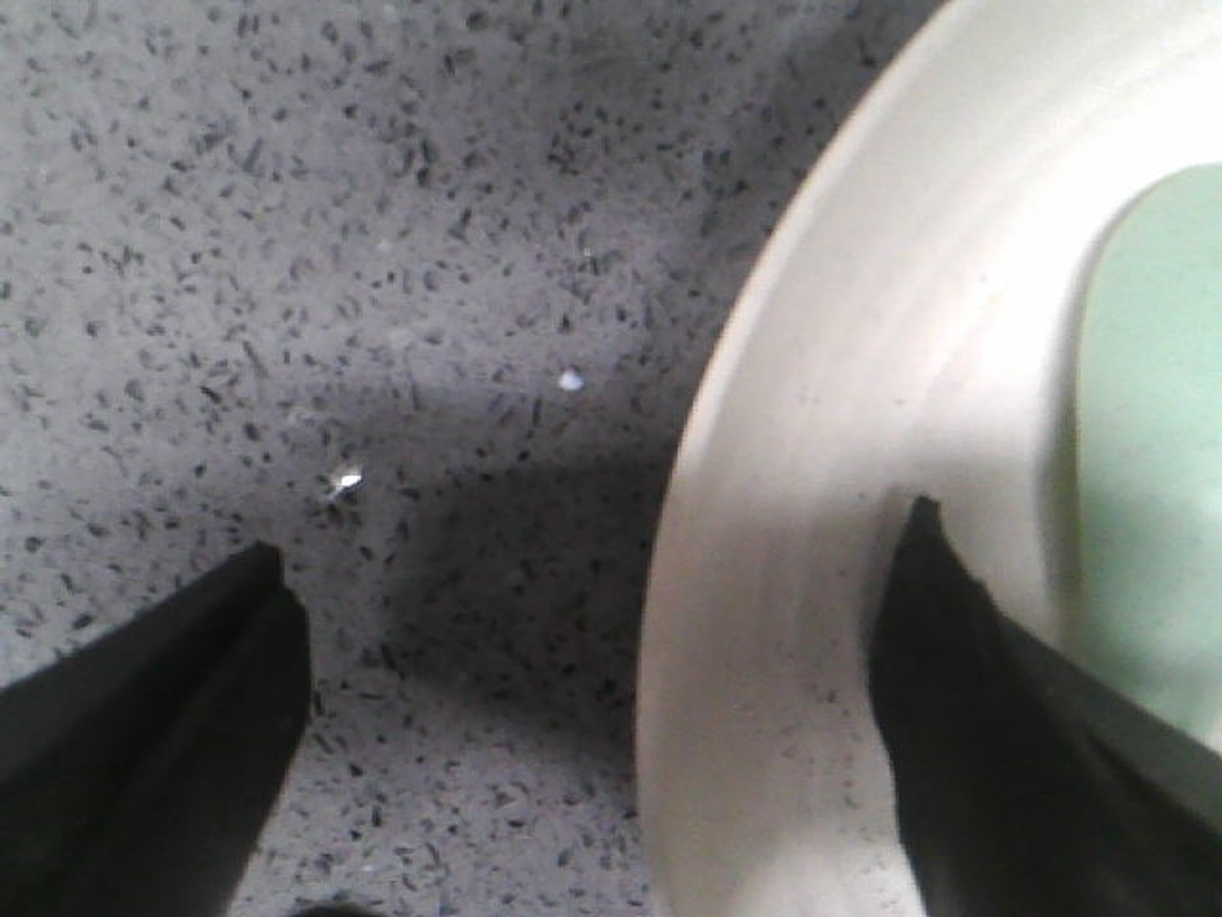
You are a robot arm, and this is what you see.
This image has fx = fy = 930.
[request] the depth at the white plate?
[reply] About 117 millimeters
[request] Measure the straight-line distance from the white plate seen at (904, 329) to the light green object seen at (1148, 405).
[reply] About 34 millimeters
